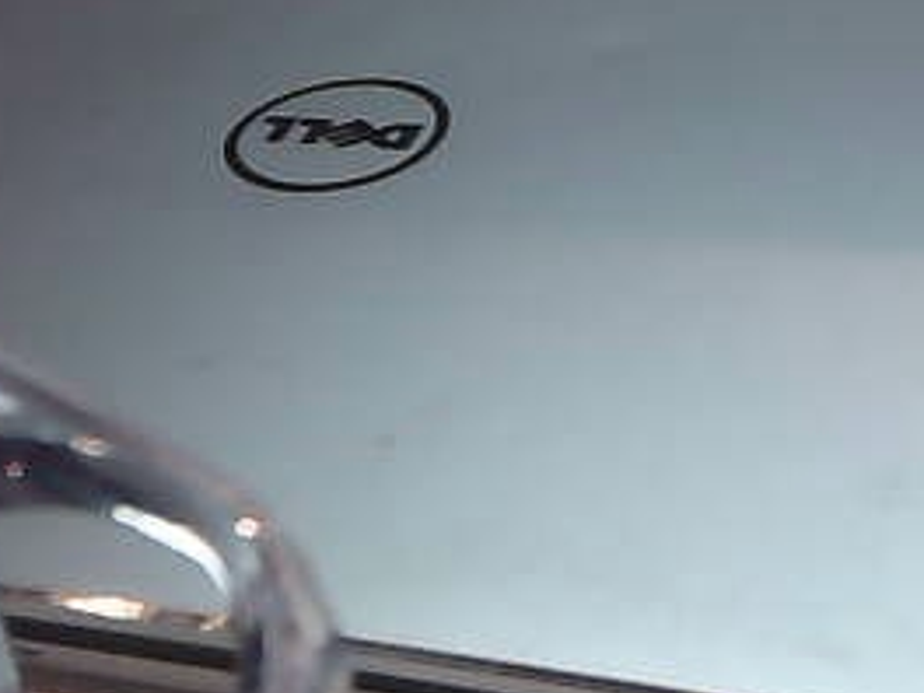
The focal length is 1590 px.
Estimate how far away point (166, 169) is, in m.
0.277
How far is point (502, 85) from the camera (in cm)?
28.8
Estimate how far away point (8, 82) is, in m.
0.311
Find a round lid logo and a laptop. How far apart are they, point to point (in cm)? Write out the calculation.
Round lid logo: pixel (334, 134), depth ≈ 28.0 cm
Laptop: pixel (775, 334), depth ≈ 22.1 cm
Difference in the image plane ≈ 7.8 cm
Depth difference = 28.0 − 22.1 = 5.9 cm
Total distance = √(difference in the image plane² + depth difference²) = √(7.8² + 5.9²) = 9.8 cm
